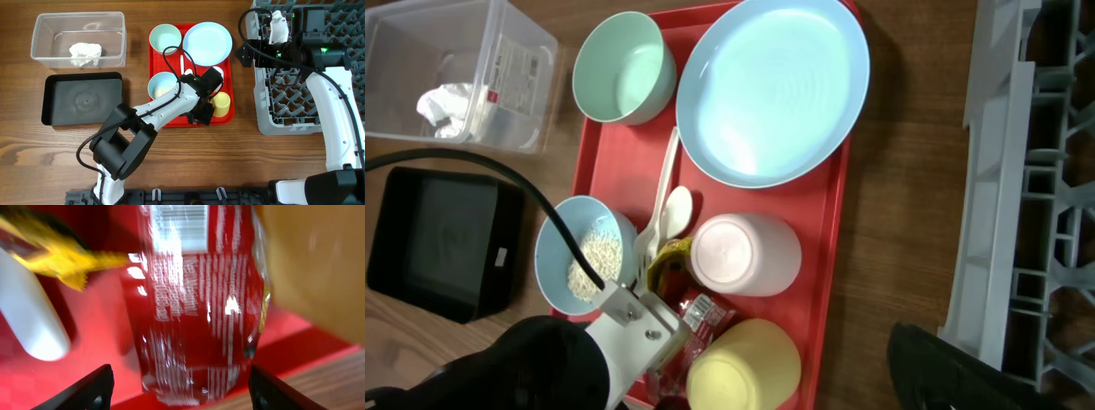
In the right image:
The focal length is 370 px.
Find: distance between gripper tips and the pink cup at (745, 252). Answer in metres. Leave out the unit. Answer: 0.159
